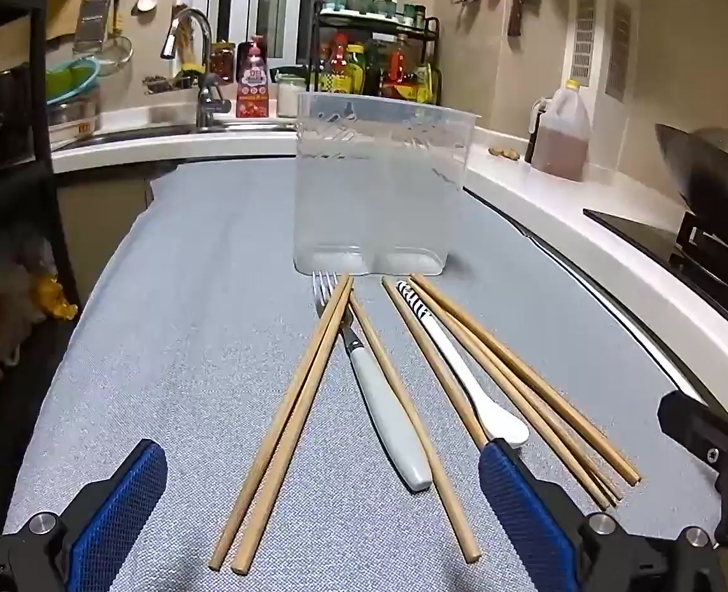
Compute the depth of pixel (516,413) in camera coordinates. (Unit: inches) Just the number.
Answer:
8.6
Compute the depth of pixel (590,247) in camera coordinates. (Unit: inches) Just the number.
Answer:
15.3
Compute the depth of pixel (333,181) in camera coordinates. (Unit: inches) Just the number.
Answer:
12.1
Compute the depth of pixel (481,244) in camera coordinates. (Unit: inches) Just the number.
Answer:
17.9
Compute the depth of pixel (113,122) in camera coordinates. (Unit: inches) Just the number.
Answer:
41.2
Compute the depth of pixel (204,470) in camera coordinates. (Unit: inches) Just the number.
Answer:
6.2
